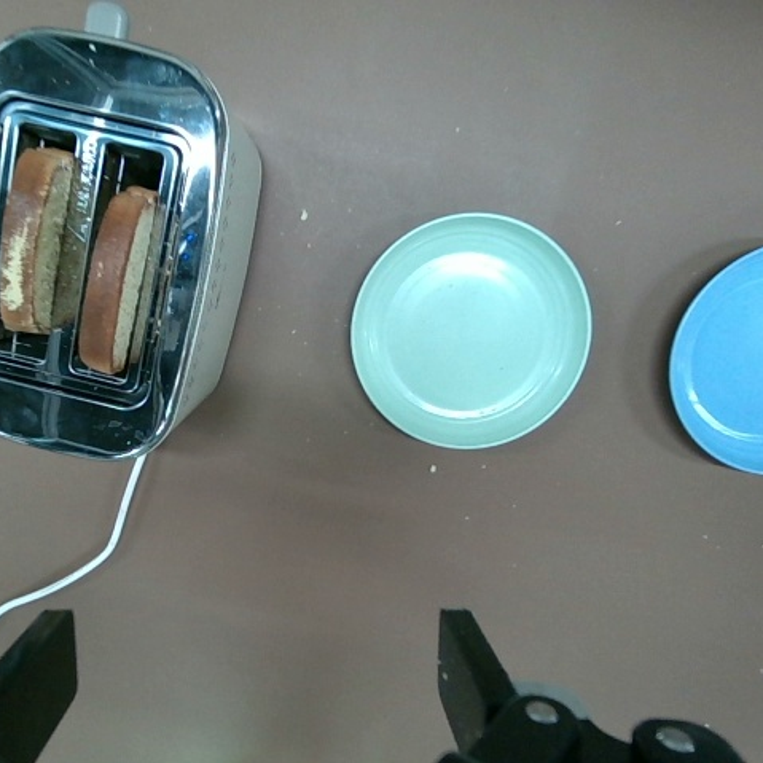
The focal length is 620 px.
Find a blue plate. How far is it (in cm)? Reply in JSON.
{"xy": [747, 359], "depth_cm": 52.3}
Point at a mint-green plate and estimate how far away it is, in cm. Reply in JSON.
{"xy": [472, 330], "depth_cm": 53.3}
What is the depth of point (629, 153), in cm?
50.5
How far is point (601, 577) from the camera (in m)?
0.579
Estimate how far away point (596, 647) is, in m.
0.593
